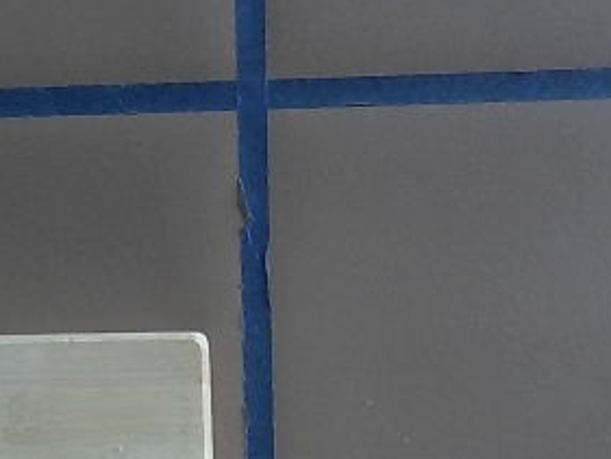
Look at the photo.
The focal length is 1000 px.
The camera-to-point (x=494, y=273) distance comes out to 343 mm.
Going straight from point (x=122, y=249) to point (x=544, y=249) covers 144 mm.
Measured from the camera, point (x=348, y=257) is 344 mm away.
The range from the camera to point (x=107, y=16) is 343 mm.
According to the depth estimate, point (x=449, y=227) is 343 mm from the camera.
